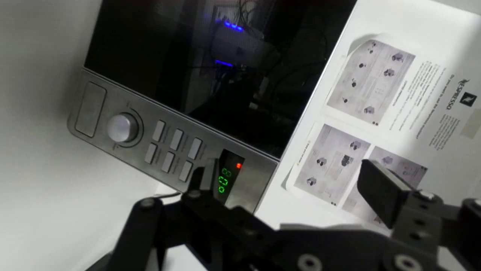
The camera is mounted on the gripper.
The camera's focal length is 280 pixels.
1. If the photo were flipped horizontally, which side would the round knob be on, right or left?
right
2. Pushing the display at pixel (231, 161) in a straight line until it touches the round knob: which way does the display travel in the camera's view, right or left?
left
